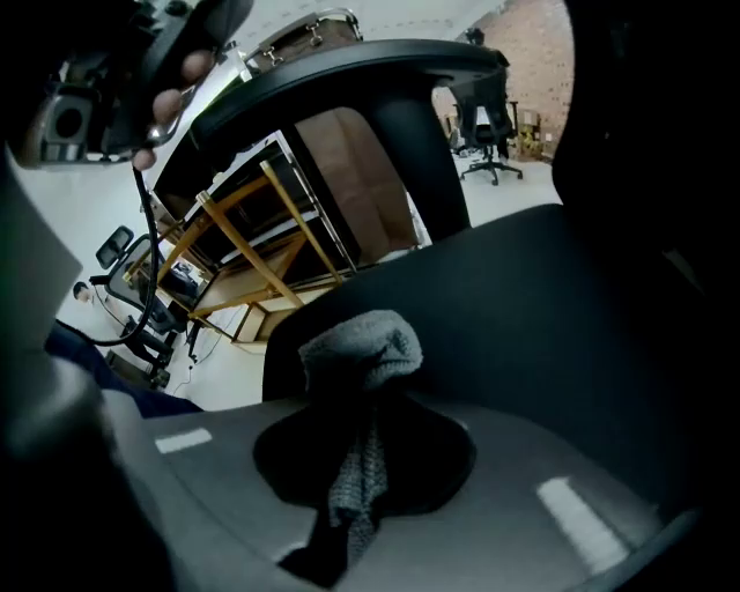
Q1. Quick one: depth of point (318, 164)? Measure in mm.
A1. 461 millimeters

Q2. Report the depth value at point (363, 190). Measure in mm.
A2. 564 millimeters

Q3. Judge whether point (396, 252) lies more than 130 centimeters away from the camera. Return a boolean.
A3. false

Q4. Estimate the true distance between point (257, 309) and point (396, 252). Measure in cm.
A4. 92.2 centimeters

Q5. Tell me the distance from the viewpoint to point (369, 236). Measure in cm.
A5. 69.2 centimeters

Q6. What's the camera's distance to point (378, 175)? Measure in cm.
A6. 52.4 centimeters

